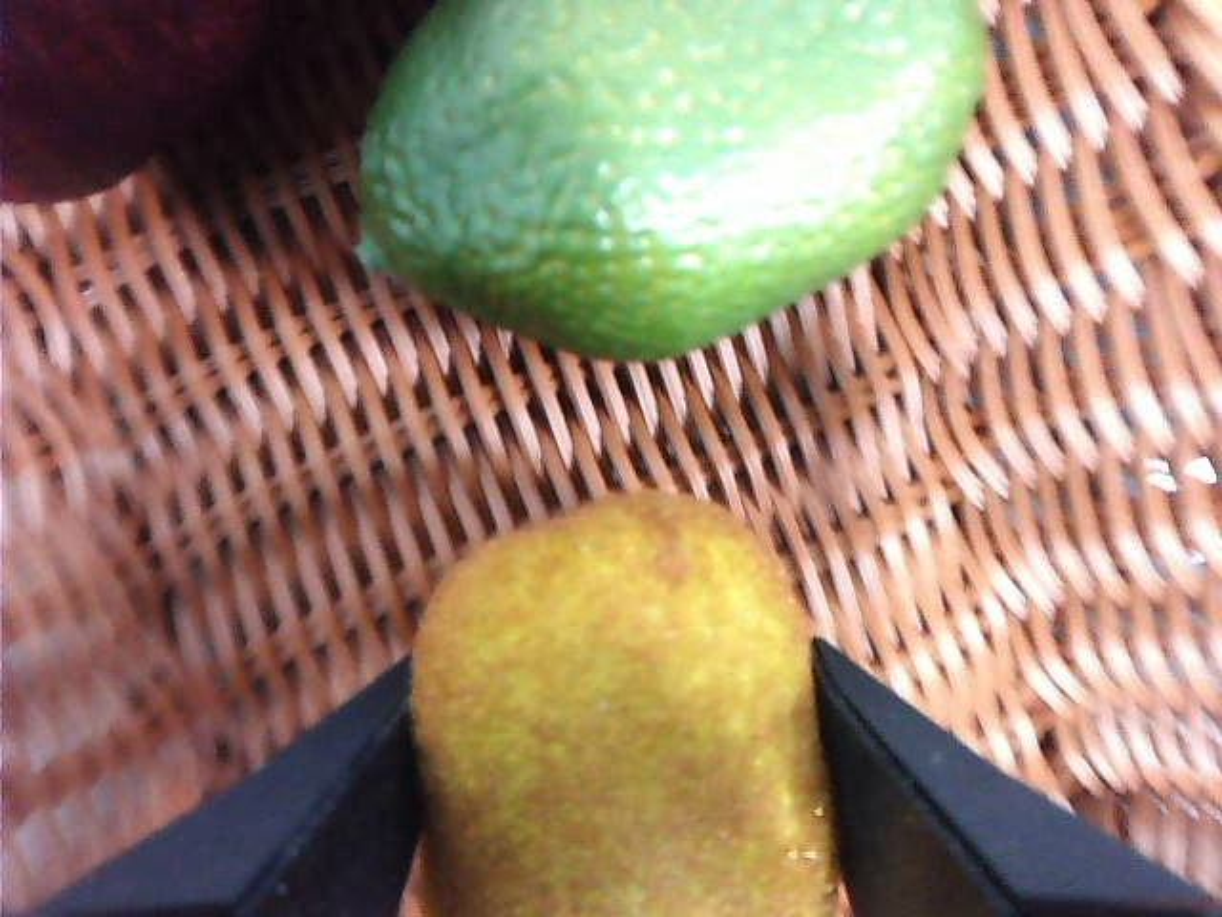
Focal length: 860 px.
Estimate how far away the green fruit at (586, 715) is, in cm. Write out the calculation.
Real size ≈ 4.8 cm
Opposite edges: (415, 728), (812, 699)
Size in pixels = √((812 - 415)² + (728 - 699)²) = 398 px
Distance from the camera = focal length · real size / size in pixels = 860 · 4.8 / 398 = 10.4 cm
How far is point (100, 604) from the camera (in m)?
0.130
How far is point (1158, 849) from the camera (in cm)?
14.4
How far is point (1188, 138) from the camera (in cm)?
10.7
